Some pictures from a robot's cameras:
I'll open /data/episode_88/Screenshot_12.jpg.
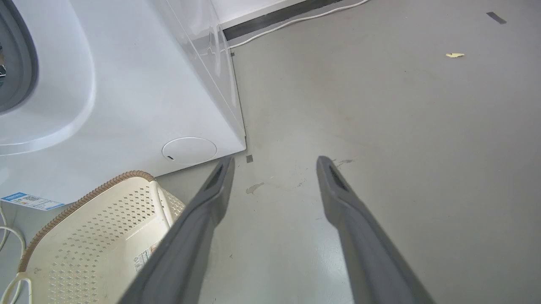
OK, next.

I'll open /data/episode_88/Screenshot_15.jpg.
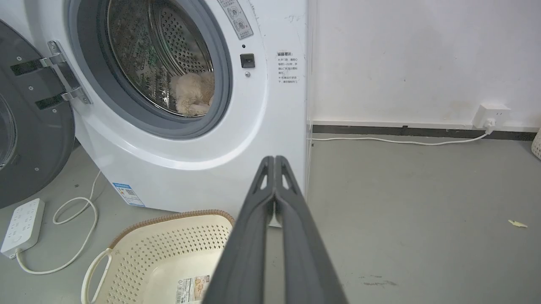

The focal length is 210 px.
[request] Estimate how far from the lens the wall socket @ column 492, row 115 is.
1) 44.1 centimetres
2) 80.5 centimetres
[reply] 2)
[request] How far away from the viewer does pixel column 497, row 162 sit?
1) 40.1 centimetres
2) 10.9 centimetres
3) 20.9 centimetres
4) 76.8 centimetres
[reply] 4)
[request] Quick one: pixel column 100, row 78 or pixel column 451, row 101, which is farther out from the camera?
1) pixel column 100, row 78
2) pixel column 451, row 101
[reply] 2)
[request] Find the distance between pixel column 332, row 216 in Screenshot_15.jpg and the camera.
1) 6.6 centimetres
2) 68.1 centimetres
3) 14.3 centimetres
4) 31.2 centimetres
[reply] 2)
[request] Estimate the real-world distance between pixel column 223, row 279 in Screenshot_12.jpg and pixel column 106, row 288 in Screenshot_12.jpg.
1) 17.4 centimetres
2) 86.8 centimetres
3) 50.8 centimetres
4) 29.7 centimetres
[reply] 4)
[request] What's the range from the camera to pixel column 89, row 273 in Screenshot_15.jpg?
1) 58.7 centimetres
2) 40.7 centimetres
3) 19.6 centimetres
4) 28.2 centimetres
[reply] 2)
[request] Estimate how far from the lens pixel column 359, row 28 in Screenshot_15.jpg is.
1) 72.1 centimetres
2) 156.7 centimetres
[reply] 1)
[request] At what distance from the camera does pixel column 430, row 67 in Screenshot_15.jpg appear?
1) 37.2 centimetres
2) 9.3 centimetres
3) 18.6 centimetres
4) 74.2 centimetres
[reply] 4)
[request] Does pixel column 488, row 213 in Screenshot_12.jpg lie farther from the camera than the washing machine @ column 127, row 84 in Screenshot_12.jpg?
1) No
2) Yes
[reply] 2)
